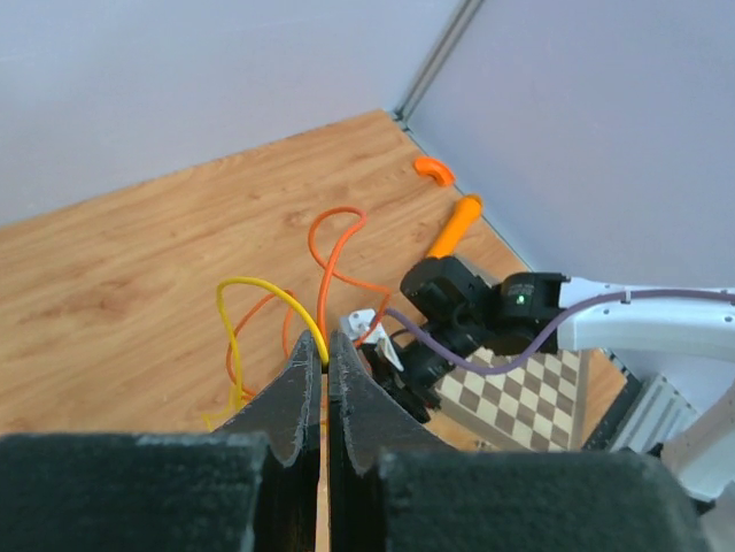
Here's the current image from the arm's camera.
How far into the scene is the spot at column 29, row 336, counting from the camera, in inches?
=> It's 20.9 inches away.
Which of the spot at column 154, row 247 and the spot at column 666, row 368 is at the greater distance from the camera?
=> It would be the spot at column 666, row 368.
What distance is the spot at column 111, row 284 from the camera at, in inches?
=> It's roughly 23.8 inches from the lens.
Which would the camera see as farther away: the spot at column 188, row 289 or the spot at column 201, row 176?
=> The more distant is the spot at column 201, row 176.
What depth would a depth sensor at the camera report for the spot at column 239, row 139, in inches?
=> I'd estimate 30.8 inches.
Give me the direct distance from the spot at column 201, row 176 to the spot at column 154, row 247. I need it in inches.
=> roughly 6.1 inches
